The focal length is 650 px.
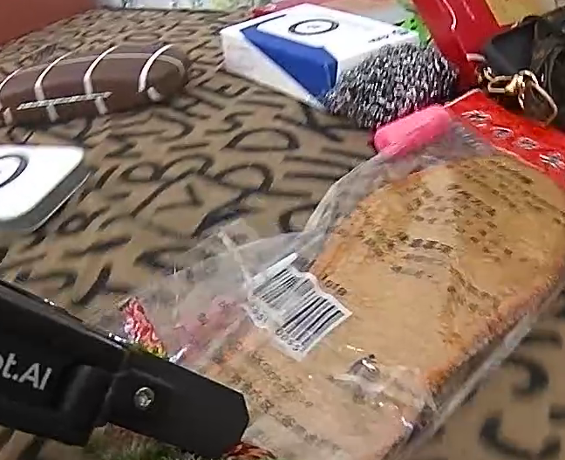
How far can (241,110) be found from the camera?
39.8 centimetres

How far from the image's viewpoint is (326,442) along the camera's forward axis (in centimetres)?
13.9

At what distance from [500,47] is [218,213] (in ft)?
0.637

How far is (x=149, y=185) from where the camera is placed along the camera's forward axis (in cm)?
32.7

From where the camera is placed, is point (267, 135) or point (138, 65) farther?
point (138, 65)

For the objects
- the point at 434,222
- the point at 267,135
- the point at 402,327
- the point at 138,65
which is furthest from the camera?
the point at 138,65

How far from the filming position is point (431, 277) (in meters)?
0.190

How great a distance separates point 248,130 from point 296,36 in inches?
3.10

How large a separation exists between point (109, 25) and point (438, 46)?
1.283ft

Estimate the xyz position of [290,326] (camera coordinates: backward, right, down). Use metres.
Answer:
(-0.168, 0.002, 0.025)

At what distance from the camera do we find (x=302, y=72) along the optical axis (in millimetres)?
384

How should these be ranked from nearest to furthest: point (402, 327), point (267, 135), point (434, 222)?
1. point (402, 327)
2. point (434, 222)
3. point (267, 135)

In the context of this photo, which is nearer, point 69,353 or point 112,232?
point 69,353

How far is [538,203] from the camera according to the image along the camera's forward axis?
0.228 m

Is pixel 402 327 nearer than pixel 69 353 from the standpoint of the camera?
No

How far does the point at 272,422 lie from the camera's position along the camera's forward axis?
0.143 metres

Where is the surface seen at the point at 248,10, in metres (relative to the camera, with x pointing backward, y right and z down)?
(-0.652, -0.033, -0.231)

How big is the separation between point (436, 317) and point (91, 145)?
0.268 meters

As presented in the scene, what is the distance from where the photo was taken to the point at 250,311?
173 mm

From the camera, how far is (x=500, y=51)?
0.352 metres

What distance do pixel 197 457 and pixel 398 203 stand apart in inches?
4.86

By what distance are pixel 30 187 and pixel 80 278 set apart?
0.243 feet

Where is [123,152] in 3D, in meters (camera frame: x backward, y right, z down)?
(-0.365, -0.090, -0.046)
